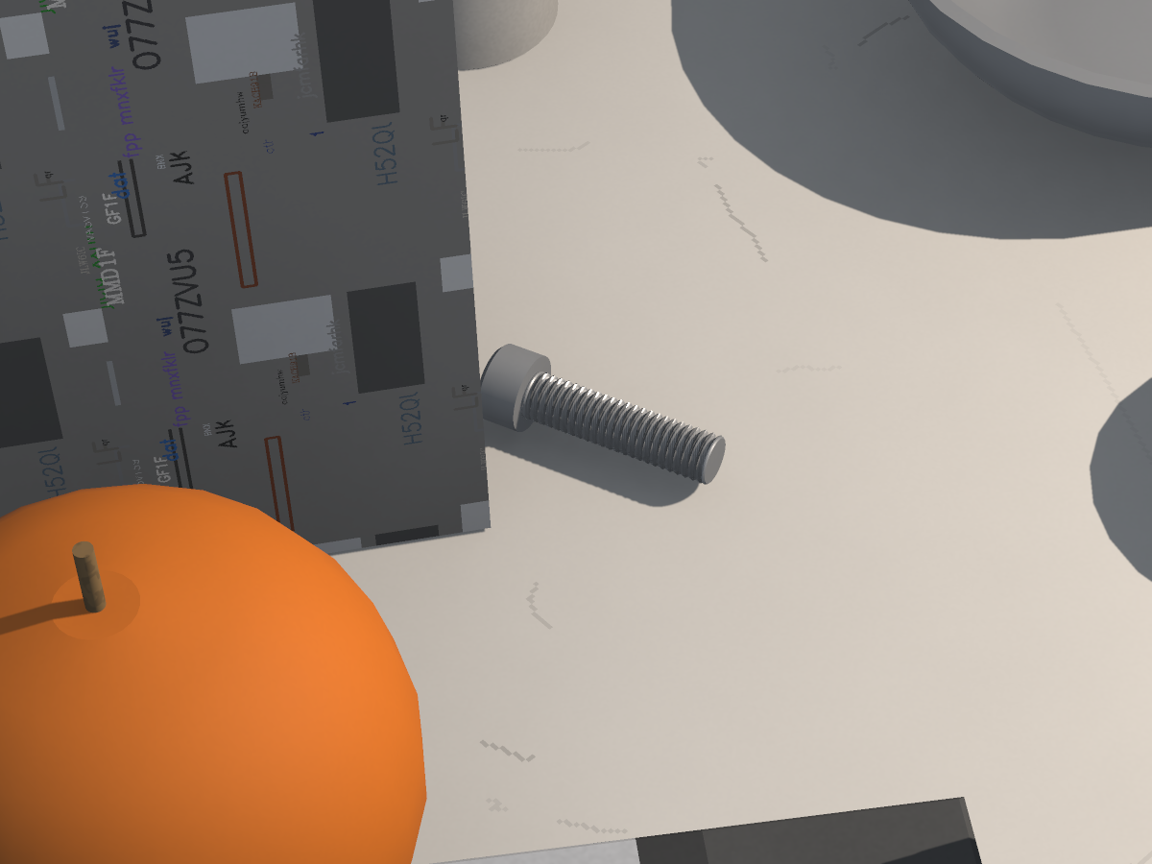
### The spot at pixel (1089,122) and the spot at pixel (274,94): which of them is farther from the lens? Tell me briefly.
The spot at pixel (1089,122), I'd say.

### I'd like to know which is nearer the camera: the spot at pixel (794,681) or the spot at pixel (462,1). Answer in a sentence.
Pretty sure it's the spot at pixel (794,681).

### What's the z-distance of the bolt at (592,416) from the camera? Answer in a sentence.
The camera is 45.3 cm from the bolt at (592,416).

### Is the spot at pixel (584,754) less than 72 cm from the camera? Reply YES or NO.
YES

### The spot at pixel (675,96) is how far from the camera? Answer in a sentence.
I'd say 51.5 cm.

